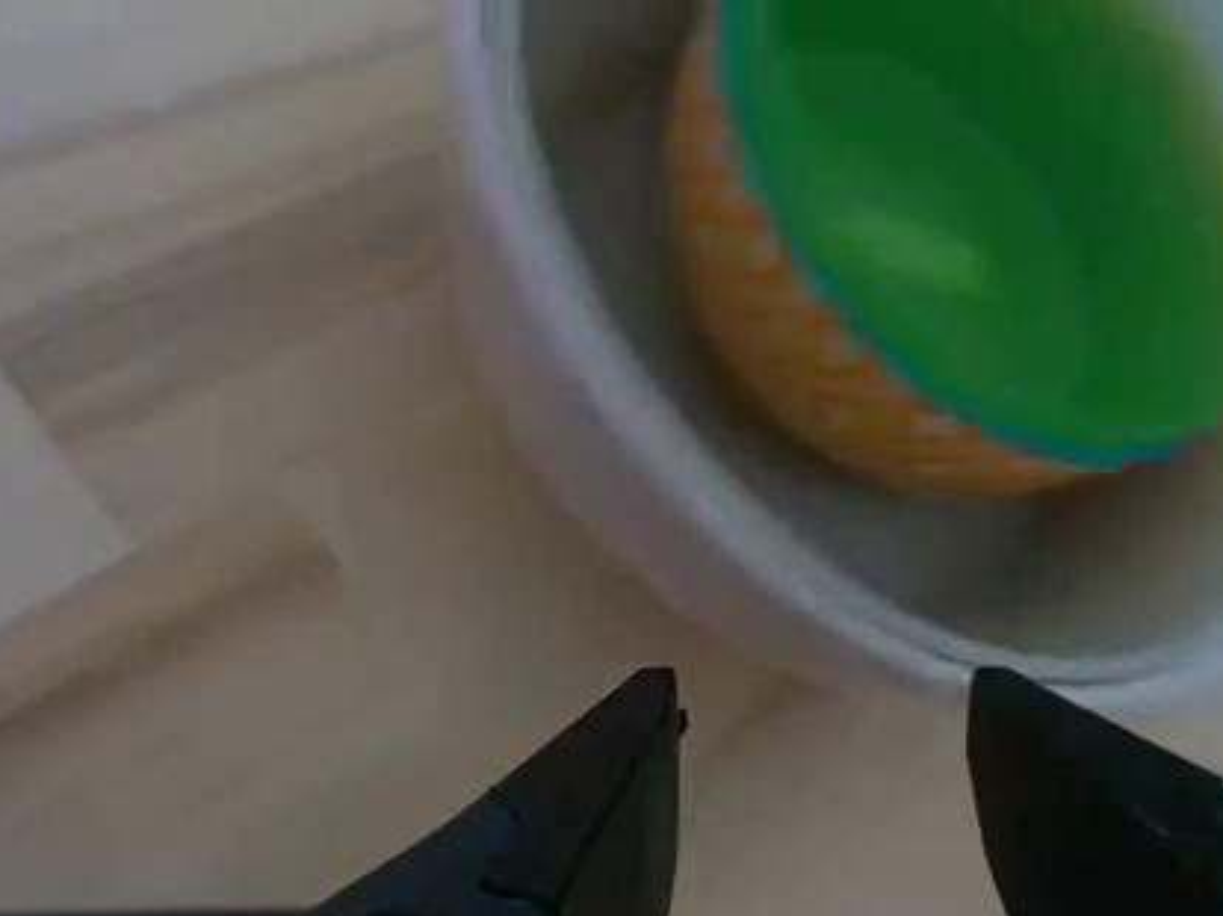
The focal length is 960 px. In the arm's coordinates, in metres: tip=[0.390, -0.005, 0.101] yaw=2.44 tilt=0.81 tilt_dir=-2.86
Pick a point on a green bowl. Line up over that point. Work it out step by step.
Green bowl: pixel (997, 208)
Spot straight below the gripper: (553, 760)
Gap right in the picture ≈ 0.079 m
Gap up in the picture ≈ 0.123 m
Picture right, in the arm's axes = (cos(yaw), sin(yaw)) = (cos(2.44), sin(2.44)) = (-0.764, 0.645)
Picture up, in the arm's axes = (-sin(yaw), cos(yaw)) = (-0.645, -0.764)
Move = gap right × picture right + gap up × picture up = 0.079 × (-0.764, 0.645) + 0.123 × (-0.645, -0.764) = (-0.140, -0.043) m
Goal = tip + move = (0.390, -0.005) + (-0.140, -0.043) = (0.250, -0.048) m
Distance to move = √((-0.140)² + (-0.043)²) = 0.146 m
Lined up before moving (within 0.02 m)? 0.146 ≥ 0.02, so no
